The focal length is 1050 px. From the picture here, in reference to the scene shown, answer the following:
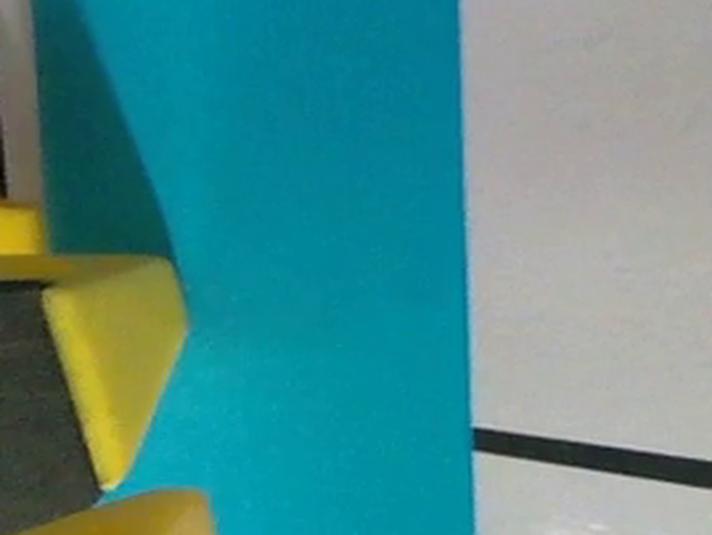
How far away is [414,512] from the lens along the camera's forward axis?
17.9 cm

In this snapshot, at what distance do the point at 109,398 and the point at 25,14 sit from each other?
0.106m

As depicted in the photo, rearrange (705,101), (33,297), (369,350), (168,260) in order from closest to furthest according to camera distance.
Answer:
(705,101) < (33,297) < (369,350) < (168,260)

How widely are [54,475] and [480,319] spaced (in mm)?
68

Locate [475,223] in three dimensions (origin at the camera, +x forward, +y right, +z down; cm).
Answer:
(16.2, 1.9, -0.7)

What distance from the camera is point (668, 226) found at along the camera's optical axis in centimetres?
14.0

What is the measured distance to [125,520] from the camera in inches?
3.42

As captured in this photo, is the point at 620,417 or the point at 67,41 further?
the point at 67,41

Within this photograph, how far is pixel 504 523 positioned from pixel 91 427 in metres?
0.065

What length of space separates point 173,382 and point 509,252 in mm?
86

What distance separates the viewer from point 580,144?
14.7cm

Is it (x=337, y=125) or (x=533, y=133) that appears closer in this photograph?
(x=533, y=133)

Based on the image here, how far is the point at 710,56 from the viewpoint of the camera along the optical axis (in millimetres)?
132

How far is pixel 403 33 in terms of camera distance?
16.4cm

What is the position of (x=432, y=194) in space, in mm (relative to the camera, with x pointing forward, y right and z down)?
(166, 12, -12)

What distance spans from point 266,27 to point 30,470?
0.267 ft

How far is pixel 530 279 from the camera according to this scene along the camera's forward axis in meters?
0.157

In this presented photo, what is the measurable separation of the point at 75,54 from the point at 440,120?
0.311 ft

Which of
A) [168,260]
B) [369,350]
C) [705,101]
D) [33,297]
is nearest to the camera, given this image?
[705,101]

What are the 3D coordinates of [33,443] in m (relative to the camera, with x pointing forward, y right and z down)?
(0.162, -0.047, 0.025)

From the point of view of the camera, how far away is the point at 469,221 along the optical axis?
162mm

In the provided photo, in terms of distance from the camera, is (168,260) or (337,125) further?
(168,260)

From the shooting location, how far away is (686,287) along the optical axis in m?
0.140
